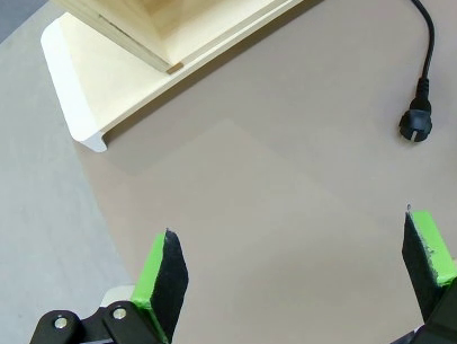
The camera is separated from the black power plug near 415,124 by 406 mm.
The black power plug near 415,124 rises 46 mm from the tabletop.
